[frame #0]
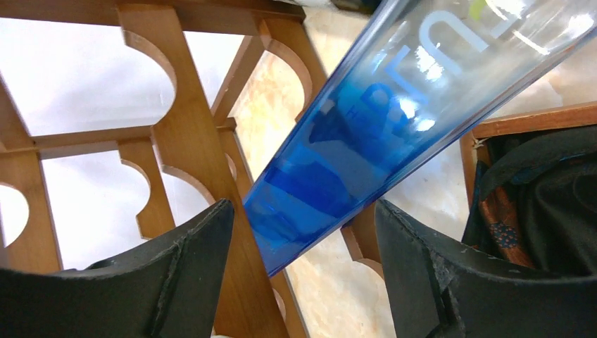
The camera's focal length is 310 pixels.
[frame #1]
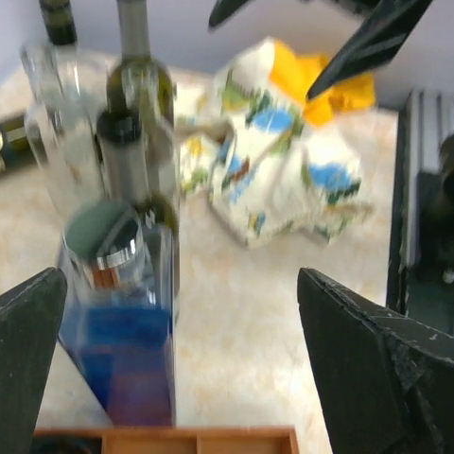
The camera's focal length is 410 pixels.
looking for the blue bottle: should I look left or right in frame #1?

left

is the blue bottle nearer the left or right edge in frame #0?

right

